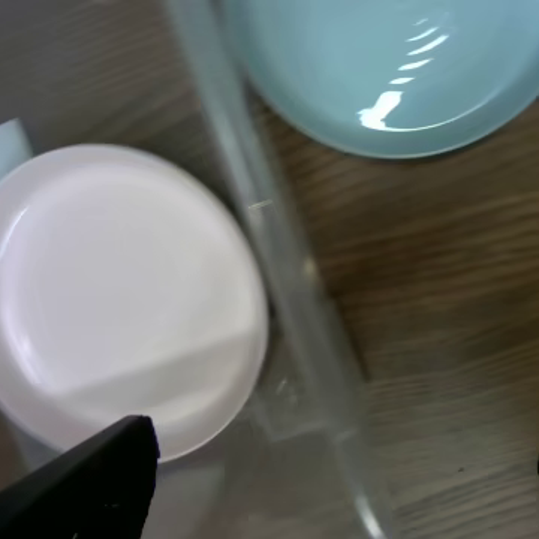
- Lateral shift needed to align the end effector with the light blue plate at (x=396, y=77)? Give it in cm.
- Right by 2.9 cm.
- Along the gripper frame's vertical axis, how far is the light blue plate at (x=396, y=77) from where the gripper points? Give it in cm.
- Up by 5.6 cm.
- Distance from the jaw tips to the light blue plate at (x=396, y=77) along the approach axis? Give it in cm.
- 21.5 cm.
